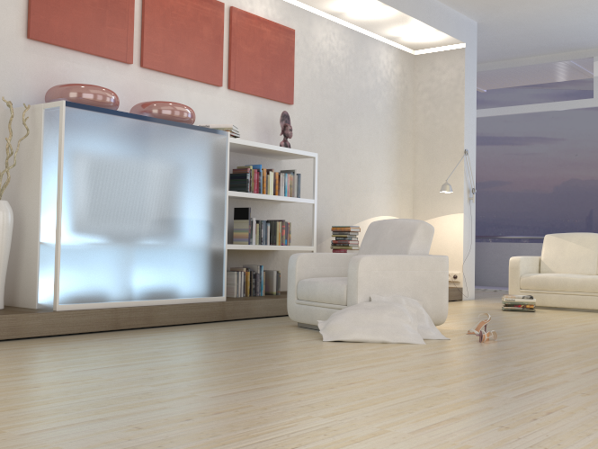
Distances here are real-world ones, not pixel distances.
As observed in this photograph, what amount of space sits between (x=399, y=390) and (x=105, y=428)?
4.56ft

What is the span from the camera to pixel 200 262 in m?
6.29

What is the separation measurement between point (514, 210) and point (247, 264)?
1038cm

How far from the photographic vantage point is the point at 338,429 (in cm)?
273

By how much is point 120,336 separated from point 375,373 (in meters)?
2.00

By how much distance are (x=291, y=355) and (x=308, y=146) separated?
14.4 feet

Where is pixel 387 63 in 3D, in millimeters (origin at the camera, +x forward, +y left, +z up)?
(9960, -1095, 2006)

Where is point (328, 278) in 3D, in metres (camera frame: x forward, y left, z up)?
(6.01, -0.22, -0.40)

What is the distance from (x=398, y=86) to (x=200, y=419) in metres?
7.94

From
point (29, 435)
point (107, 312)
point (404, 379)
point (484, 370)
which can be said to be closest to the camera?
point (29, 435)

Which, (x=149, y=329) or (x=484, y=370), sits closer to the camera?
(x=484, y=370)

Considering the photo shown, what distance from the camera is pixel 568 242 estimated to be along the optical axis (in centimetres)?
935

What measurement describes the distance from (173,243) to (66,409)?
3172 millimetres

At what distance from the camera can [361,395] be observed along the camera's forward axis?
3372 mm

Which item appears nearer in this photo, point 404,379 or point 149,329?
point 404,379

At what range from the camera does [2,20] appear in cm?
561

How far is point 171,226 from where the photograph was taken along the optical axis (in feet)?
19.8

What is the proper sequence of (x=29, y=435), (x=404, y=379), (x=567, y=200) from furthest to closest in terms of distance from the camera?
(x=567, y=200), (x=404, y=379), (x=29, y=435)

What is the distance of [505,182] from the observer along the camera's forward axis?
16.6 meters

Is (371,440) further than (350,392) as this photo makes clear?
No

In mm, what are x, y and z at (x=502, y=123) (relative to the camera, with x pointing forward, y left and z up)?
(16621, -4188, 2081)

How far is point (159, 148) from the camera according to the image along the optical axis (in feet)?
19.4

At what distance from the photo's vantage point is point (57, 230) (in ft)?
17.1
